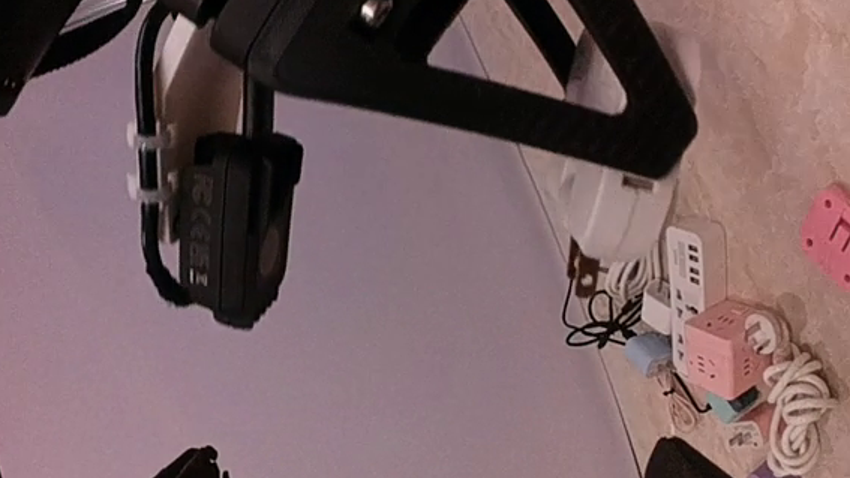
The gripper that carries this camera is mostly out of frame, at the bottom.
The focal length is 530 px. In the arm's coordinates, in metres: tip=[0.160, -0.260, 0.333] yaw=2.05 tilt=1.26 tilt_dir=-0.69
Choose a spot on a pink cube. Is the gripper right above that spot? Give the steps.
Pink cube: at (724, 349)
Spot straight below the gripper: right of the image
Offset right in the image ≈ -0.052 m
Offset up in the image ≈ -0.247 m
Image right, in the arm's axes = (cos(yaw), sin(yaw)) = (cos(2.05), sin(2.05)) = (-0.461, 0.887)
Image up, in the arm's axes = (-sin(yaw), cos(yaw)) = (-0.887, -0.461)
Move = offset right · image right + offset up · image up = -0.052 · (-0.461, 0.887) + (-0.247) · (-0.887, -0.461) = (0.243, 0.068) m
Goal = tip + move = (0.160, -0.260) + (0.243, 0.068) = (0.403, -0.192) m
Length of the move = √(0.243² + 0.068²) = 0.252 m
Lined up (within 0.02 m)? 0.252 ≥ 0.02, so no
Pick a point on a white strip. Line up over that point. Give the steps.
White strip: at (690, 262)
Spot straight below the gripper: right of the image
Offset right in the image ≈ -0.138 m
Offset up in the image ≈ -0.250 m
Image right, in the arm's axes = (cos(yaw), sin(yaw)) = (cos(2.05), sin(2.05)) = (-0.461, 0.887)
Image up, in the arm's axes = (-sin(yaw), cos(yaw)) = (-0.887, -0.461)
Move = offset right · image right + offset up · image up = -0.138 · (-0.461, 0.887) + (-0.250) · (-0.887, -0.461) = (0.285, -0.007) m
Goal = tip + move = (0.160, -0.260) + (0.285, -0.007) = (0.445, -0.267) m
Length of the move = √(0.285² + (-0.007)²) = 0.285 m
Lined up before the move (within 0.02 m)? 0.285 ≥ 0.02, so no
